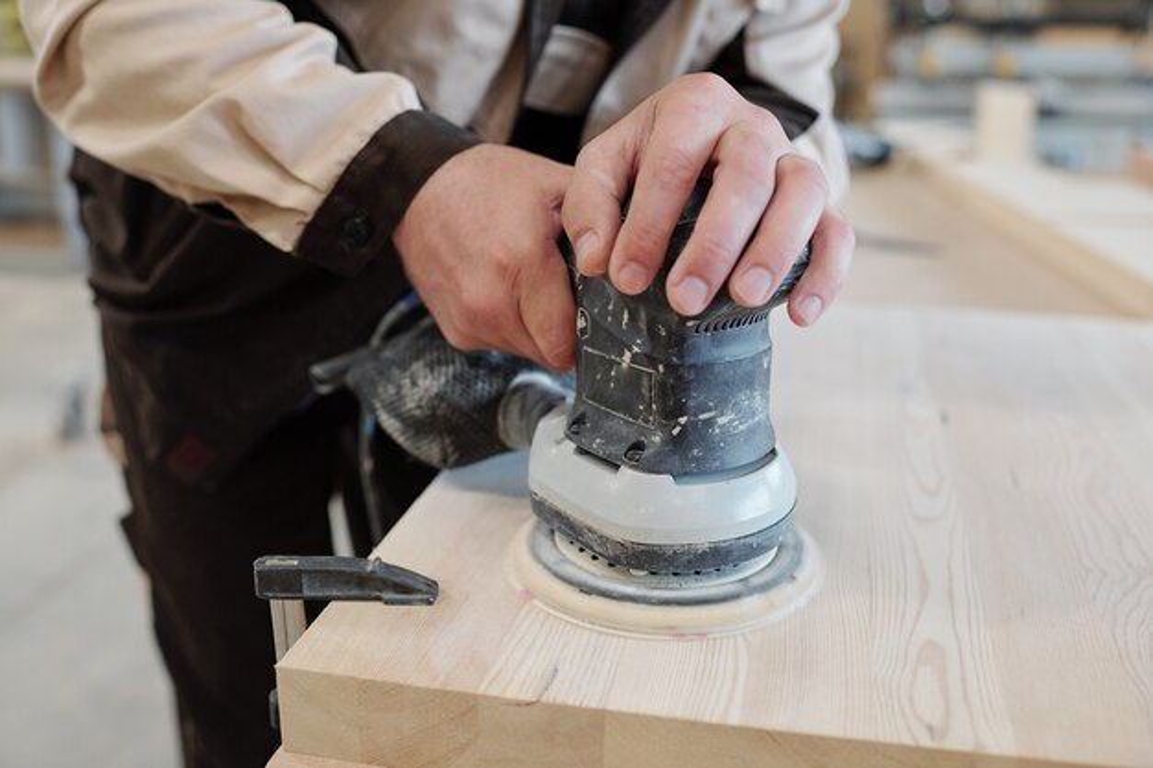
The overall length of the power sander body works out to 19.4 cm.
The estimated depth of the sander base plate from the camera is 87.8 cm.
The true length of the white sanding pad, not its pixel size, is 14.1 cm.
